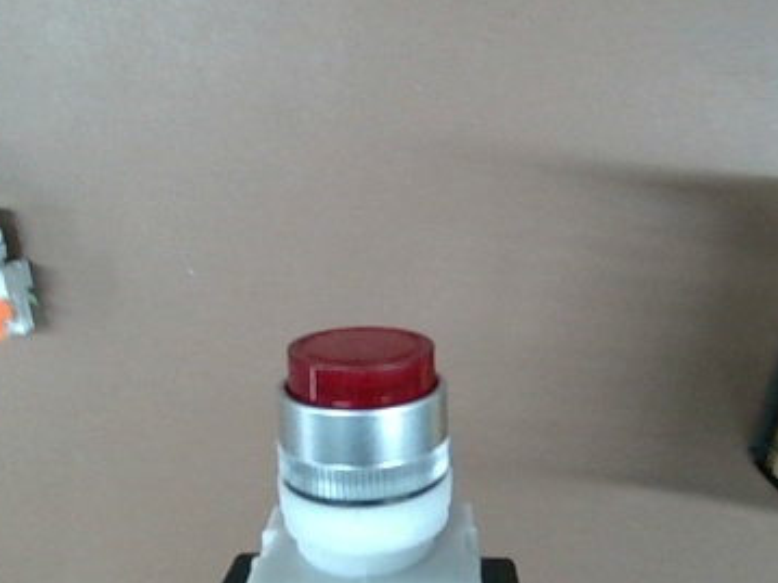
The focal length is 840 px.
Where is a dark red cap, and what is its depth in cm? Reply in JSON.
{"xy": [354, 369], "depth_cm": 12.7}
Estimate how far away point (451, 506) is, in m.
0.156
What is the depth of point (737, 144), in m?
0.418
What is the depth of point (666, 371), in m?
0.449
